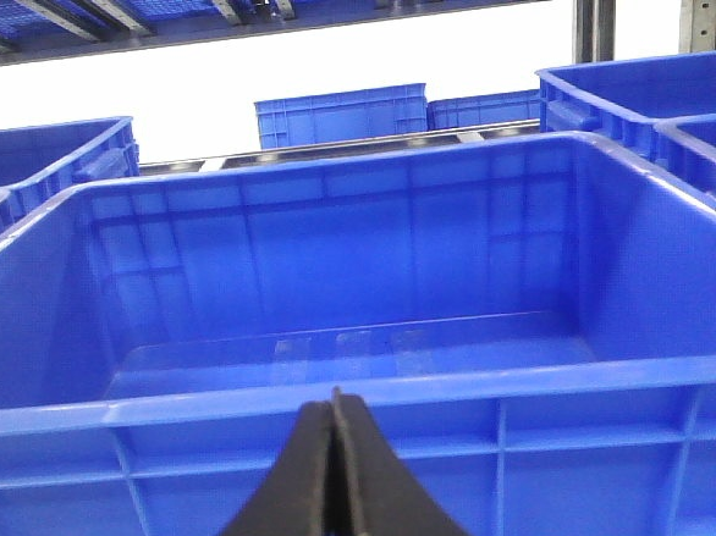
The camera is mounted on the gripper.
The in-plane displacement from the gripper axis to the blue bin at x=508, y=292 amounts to 6 inches right and 5 inches down.
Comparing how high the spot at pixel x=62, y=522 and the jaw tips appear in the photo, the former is lower.
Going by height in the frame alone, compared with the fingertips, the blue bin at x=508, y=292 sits higher.
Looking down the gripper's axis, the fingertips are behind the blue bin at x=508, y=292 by 15 inches.
